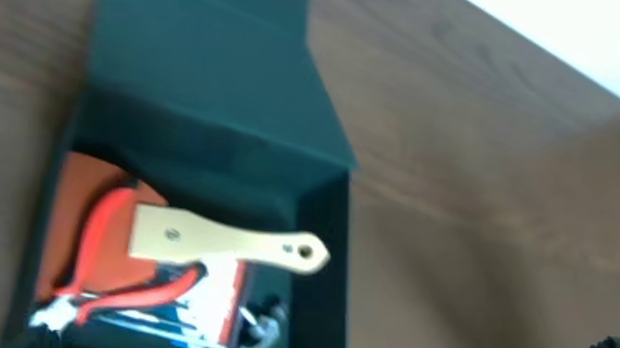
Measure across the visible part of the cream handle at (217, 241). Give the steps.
True size ≈ 12.7 cm
Edge pixels: (132, 229), (327, 257)
Size in the image = sqrt((327 - 132)^2 + (257 - 229)^2) = 197 px
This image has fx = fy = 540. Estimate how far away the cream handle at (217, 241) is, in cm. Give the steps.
Distance from the camera = focal length * true size / size in the image = 540 * 12.7 / 197 = 34.8 cm
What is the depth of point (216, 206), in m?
0.41
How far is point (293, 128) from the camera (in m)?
0.40
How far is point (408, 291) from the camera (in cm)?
51.4
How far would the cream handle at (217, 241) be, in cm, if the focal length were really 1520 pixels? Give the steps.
Distance from the camera = focal length * true size / size in the image = 1520 * 12.7 / 197 = 98.0 cm
